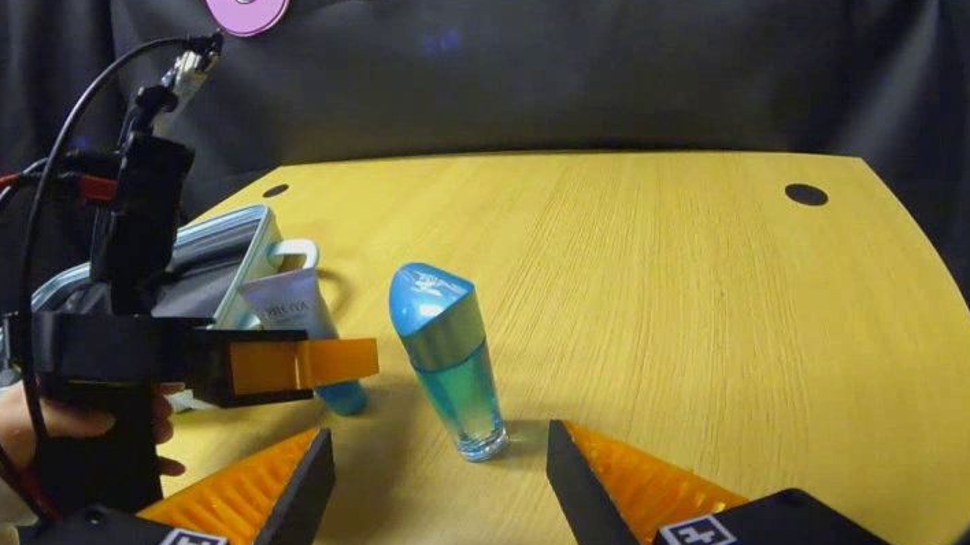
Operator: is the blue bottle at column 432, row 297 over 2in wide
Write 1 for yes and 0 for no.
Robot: 0
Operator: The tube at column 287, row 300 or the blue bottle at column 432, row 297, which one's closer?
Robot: blue bottle
